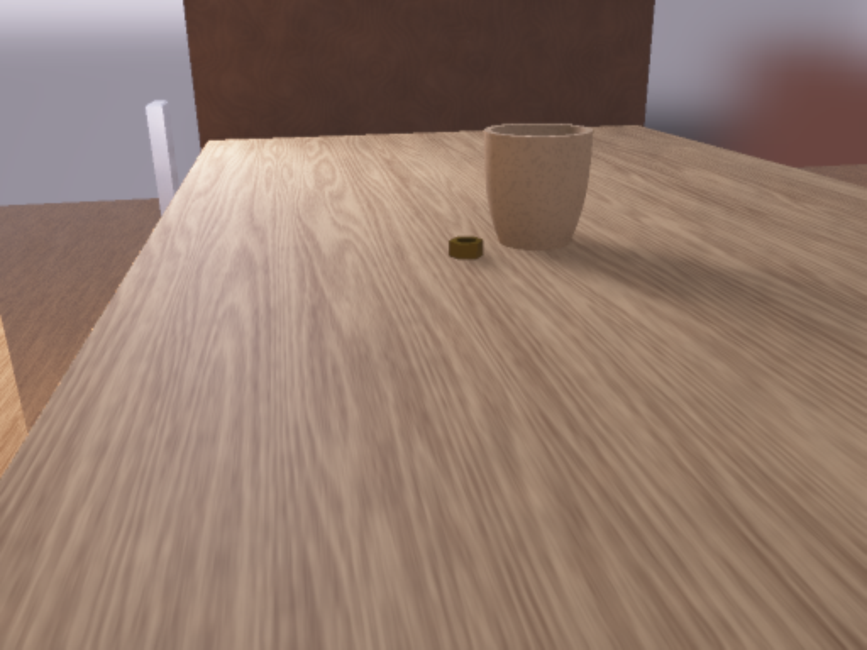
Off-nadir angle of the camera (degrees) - 69 degrees
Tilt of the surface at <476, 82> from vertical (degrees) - 0 degrees
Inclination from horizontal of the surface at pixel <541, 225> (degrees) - 75 degrees
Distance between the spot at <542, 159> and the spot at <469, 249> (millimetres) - 70 millimeters
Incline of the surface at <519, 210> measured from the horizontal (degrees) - 79 degrees
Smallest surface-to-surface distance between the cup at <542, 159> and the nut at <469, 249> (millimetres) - 20 millimeters
